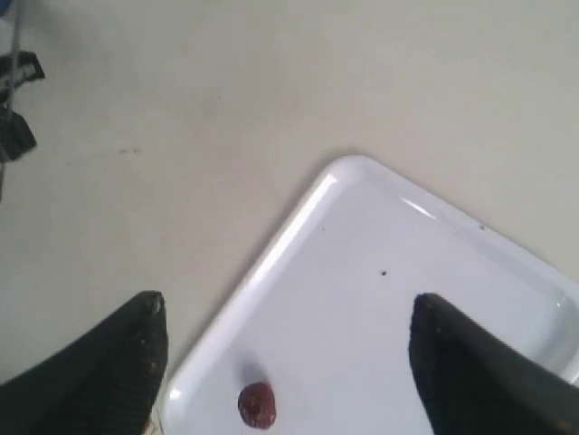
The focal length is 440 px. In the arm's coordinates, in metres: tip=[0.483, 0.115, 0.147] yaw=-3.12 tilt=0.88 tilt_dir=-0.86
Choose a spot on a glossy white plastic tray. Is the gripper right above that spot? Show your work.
Glossy white plastic tray: at (314, 322)
Where the gripper would land: (470, 326)
Gap right in the picture ≈ -0.101 m
Gap up in the picture ≈ 0.002 m
Picture right, in the arm's axes = (cos(yaw), sin(yaw)) = (cos(-3.12), sin(-3.12)) = (-1.000, -0.022)
Picture up, in the arm's axes = (-sin(yaw), cos(yaw)) = (0.022, -1.000)
Move = gap right × picture right + gap up × picture up = -0.101 × (-1.000, -0.022) + 0.002 × (0.022, -1.000) = (0.101, 0.000) m
Target = tip + move = (0.483, 0.115) + (0.101, 0.000) = (0.584, 0.115) m
Length of the move = √(0.101² + 0.000²) = 0.101 m
Lined up (within 0.02 m)? 0.101 ≥ 0.02, so no
